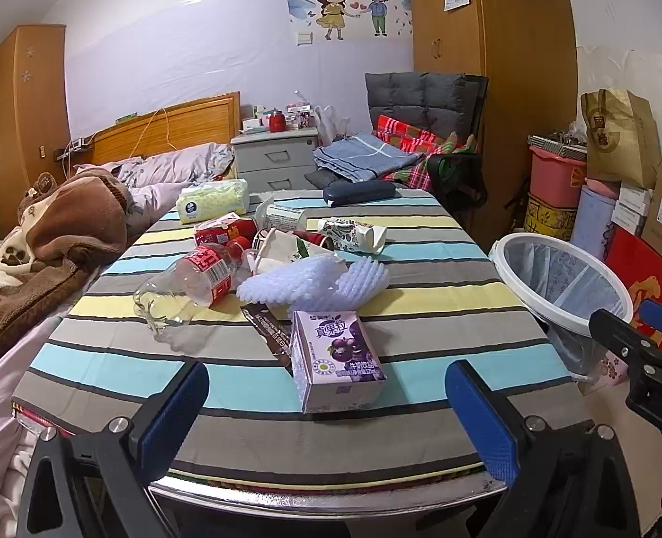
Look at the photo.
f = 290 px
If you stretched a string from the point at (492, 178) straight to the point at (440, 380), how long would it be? 105.2 cm
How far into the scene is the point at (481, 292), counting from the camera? 29.1 cm
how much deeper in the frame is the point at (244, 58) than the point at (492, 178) 33.0 cm
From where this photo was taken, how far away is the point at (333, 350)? 18.4 cm
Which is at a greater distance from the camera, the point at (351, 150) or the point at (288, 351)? the point at (351, 150)
